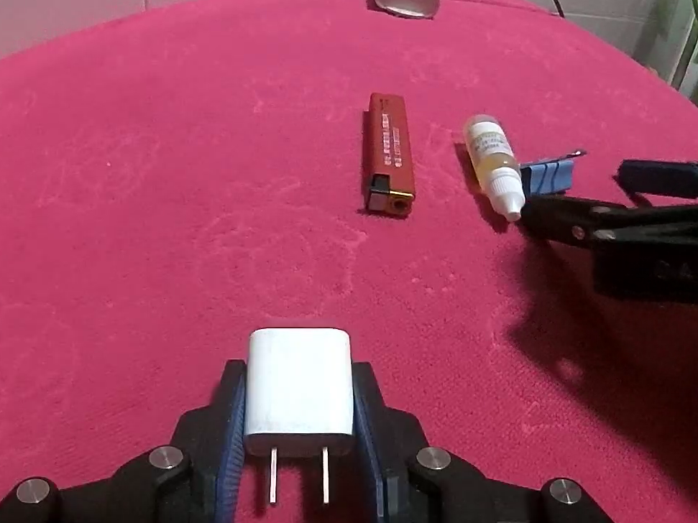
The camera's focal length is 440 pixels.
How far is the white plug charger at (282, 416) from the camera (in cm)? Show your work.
Real size ≈ 2.4 cm
Edge pixels: (245, 416), (353, 416)
Apparent size = 353 - 245 = 108 px
Distance = focal length × real size / apparent size = 440 × 2.4 / 108 = 9.8 cm
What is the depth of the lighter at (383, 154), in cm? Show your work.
Real size ≈ 2.0 cm
Edge pixels: (363, 154), (411, 154)
Apparent size = 411 - 363 = 48 px
Distance = focal length × real size / apparent size = 440 × 2.0 / 48 = 18.3 cm
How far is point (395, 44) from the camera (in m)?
0.280
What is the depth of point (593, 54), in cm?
32.4
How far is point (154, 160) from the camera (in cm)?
18.6
